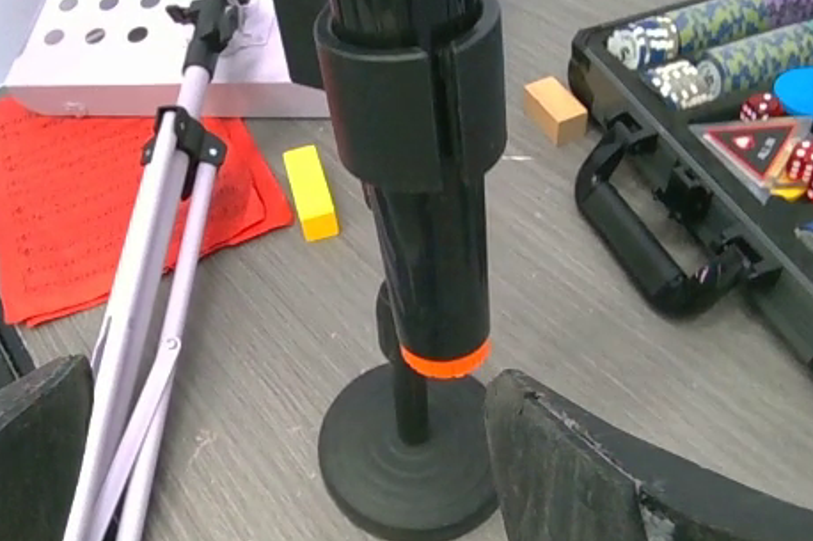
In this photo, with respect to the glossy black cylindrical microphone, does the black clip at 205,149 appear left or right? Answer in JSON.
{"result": "left"}
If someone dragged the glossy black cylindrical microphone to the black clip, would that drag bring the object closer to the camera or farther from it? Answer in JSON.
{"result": "farther"}
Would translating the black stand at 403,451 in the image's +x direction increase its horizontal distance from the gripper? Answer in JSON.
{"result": true}
